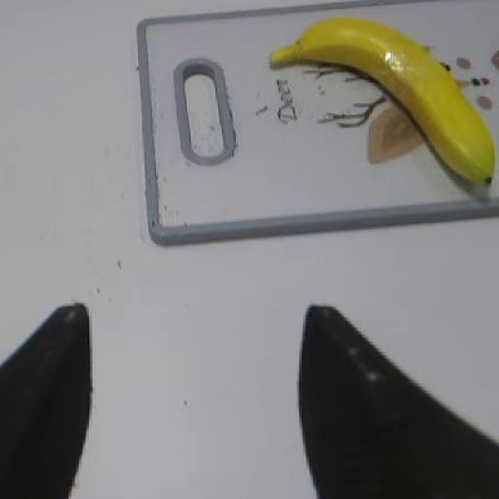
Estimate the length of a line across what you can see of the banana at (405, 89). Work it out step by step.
Actual size ≈ 15.9 cm
Endpoints: (307, 31), (493, 141)
Apparent size = √((493 - 307)² + (141 - 31)²) = 216 px
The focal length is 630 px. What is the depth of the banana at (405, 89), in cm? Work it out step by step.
Depth = focal length · actual size / apparent size = 630 · 15.9 / 216 = 46.4 cm
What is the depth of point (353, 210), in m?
0.417
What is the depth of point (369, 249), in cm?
40.5
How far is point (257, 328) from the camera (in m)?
0.378
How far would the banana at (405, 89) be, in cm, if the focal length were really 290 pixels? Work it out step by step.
Depth = focal length · actual size / apparent size = 290 · 15.9 / 216 = 21.3 cm
